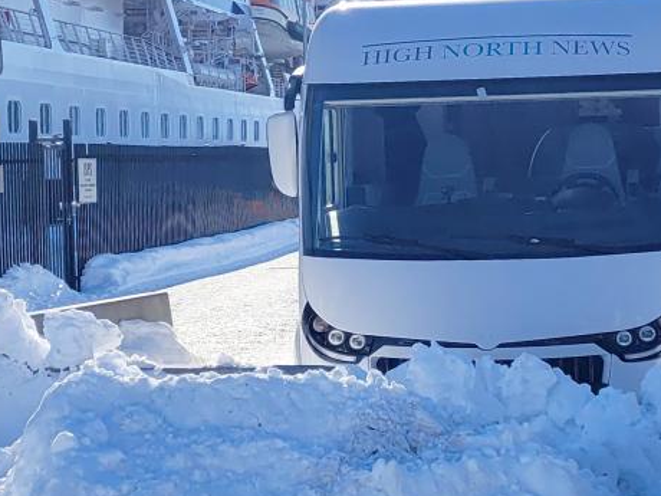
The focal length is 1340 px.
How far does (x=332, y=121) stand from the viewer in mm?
7914

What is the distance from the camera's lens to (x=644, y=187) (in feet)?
24.2

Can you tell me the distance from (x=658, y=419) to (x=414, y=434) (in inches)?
53.9

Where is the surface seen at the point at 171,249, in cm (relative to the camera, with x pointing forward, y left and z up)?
(2553, 291, -3)

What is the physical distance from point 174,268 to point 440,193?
17123 millimetres

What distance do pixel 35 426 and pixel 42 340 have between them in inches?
75.8

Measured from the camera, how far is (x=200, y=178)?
2866 cm

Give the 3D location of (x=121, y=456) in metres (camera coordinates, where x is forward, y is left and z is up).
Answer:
(5.29, 0.79, -0.80)

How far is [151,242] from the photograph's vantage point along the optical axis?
25538mm

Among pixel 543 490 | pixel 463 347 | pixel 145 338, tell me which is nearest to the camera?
pixel 543 490

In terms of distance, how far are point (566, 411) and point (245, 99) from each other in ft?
117

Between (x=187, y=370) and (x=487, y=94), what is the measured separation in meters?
2.27

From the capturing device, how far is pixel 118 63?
31873mm

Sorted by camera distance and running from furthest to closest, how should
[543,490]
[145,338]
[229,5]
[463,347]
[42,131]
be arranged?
[229,5] → [42,131] → [145,338] → [463,347] → [543,490]

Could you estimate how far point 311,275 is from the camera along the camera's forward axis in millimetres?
7615

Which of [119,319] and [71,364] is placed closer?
[71,364]

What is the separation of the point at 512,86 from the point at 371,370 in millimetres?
2107

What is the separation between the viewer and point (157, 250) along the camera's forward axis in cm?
2512

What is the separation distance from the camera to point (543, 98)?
7.55m

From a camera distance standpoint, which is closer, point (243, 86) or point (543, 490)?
point (543, 490)

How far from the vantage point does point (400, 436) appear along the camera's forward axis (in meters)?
5.58

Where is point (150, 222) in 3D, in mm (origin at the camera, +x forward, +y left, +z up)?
(25479, 3287, 477)
